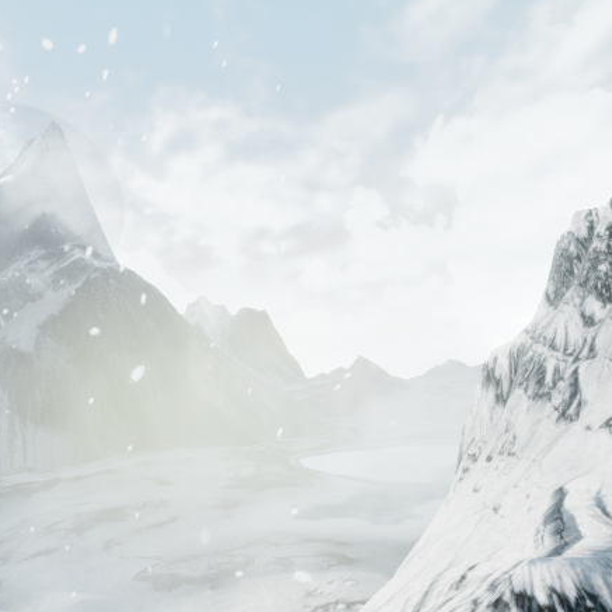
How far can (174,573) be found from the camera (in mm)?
5126

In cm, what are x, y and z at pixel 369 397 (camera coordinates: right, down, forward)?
(402, 613, 2904)

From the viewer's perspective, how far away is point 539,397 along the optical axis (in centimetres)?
328

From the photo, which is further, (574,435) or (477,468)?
(477,468)

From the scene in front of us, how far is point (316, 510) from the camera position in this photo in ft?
27.8

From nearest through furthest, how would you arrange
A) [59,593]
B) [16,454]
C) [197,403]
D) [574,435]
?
[574,435] < [59,593] < [16,454] < [197,403]

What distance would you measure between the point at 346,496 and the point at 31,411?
14.4 metres

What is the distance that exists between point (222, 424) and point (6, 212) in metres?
33.4

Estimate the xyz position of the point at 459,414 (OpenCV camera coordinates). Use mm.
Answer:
(6514, 4810, 19573)

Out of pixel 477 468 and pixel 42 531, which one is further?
pixel 42 531

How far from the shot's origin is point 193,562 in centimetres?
548

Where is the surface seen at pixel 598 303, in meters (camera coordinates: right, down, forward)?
(2.11, 0.02, 3.51)

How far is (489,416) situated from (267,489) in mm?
7233

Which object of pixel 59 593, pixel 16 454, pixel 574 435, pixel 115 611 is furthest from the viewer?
pixel 16 454

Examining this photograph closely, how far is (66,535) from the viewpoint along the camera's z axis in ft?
22.7

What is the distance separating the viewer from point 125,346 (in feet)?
69.8

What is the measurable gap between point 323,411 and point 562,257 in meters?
26.9

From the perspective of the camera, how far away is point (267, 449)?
1569cm

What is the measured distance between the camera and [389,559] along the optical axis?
204 inches

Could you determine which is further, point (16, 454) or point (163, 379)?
point (163, 379)

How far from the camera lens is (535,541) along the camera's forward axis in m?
2.06

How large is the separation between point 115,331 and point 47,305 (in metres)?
5.89

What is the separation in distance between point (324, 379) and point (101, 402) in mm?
40831
